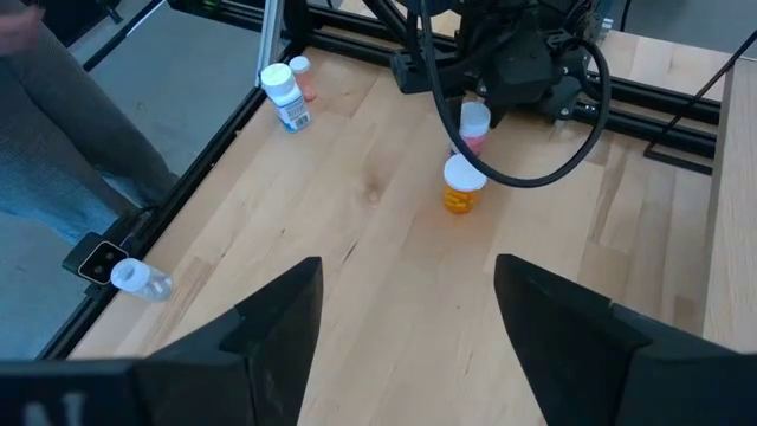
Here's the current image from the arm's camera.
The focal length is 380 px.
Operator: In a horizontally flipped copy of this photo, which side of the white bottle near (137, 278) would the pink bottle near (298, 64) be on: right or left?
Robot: left
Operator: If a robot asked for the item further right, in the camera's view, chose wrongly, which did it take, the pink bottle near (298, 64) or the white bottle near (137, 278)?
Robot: the white bottle
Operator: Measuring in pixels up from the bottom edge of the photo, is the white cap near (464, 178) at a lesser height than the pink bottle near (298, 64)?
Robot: yes
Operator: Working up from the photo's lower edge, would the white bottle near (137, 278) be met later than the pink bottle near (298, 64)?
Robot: no
